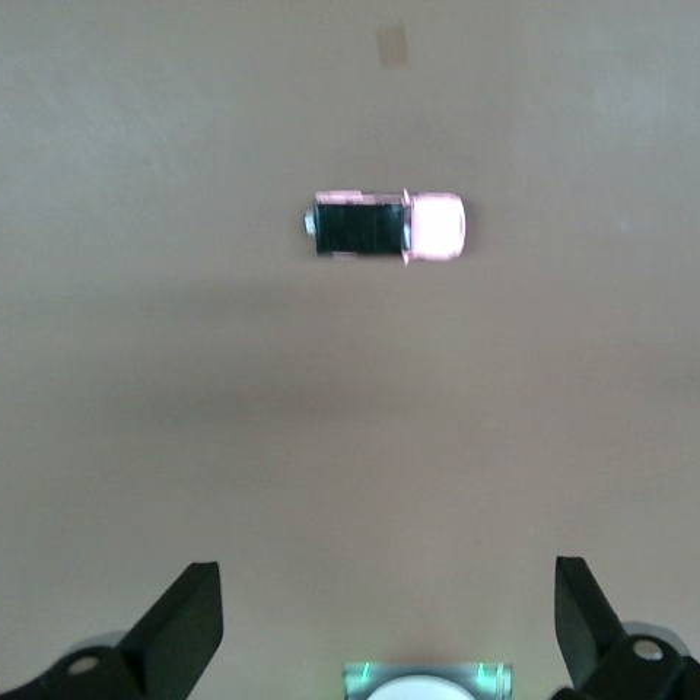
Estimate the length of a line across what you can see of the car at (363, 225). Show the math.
Real span ≈ 13.2 cm
Edge pixels: (305, 224), (464, 228)
Span in the image = √((464 − 305)² + (228 − 224)²) = 159 px
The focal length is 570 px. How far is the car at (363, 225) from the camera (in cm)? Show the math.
Depth = focal length × real span / span in the image = 570 × 13.2 / 159 = 47.3 cm
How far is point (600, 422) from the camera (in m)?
0.547
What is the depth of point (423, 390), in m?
0.542
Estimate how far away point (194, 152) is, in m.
0.480
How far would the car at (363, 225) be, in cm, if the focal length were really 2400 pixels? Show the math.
Depth = focal length × real span / span in the image = 2400 × 13.2 / 159 = 199.2 cm
